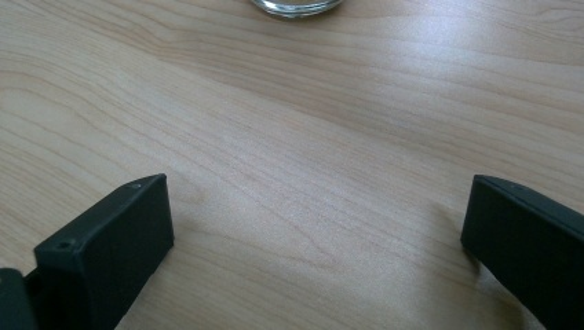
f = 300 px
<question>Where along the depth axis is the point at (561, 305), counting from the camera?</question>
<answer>6.2 centimeters.</answer>
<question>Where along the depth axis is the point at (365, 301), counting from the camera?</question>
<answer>8.7 centimeters.</answer>
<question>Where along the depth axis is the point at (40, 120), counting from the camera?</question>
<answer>11.6 centimeters.</answer>
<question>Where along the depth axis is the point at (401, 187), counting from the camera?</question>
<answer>10.4 centimeters.</answer>
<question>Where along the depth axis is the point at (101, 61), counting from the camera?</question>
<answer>13.1 centimeters.</answer>
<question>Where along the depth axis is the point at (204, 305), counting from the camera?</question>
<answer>8.7 centimeters.</answer>
